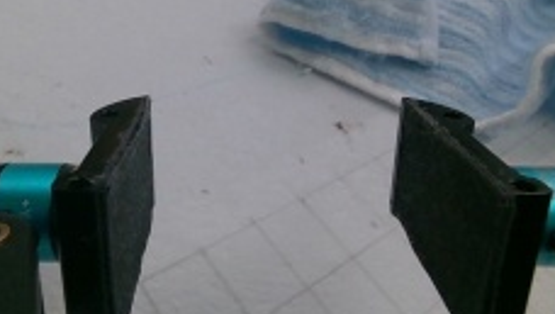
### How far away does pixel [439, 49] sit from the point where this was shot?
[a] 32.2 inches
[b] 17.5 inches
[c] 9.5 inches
[c]

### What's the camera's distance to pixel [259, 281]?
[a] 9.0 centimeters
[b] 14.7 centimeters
[b]

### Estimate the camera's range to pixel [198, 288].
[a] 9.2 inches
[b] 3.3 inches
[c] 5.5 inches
[c]

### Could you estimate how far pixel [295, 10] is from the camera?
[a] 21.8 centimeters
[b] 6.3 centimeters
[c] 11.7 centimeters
[a]

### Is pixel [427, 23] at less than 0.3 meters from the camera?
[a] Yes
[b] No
[a]

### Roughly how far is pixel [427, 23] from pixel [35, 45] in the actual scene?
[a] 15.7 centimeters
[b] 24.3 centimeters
[a]

